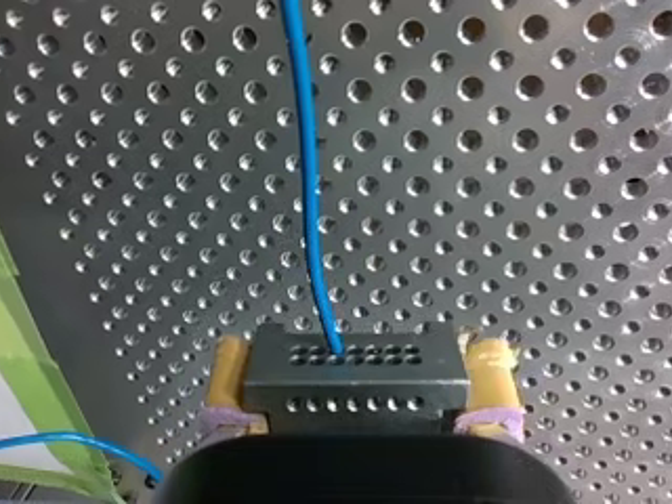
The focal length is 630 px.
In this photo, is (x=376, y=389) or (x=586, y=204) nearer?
(x=376, y=389)

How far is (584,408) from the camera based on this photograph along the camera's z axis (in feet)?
1.015

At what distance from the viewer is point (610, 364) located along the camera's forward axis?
0.289 m

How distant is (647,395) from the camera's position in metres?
0.296

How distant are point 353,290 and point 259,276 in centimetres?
4.6

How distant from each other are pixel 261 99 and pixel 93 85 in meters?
0.068

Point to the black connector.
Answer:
(353, 383)

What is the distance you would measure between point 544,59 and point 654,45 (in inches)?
1.33

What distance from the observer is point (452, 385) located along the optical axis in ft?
0.367

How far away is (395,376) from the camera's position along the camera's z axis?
4.46 inches

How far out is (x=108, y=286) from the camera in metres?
0.329

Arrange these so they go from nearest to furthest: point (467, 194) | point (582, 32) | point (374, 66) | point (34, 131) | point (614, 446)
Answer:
point (582, 32)
point (374, 66)
point (467, 194)
point (34, 131)
point (614, 446)

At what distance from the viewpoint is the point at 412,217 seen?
0.263m

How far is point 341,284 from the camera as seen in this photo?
0.963ft

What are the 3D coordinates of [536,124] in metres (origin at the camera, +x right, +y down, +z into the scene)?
(0.072, -0.046, 0.228)

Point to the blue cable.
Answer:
(307,179)

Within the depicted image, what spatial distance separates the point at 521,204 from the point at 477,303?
5.6 centimetres

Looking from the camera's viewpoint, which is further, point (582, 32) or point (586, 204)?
point (586, 204)

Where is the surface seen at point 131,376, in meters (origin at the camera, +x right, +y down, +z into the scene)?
(-0.120, 0.073, 0.373)
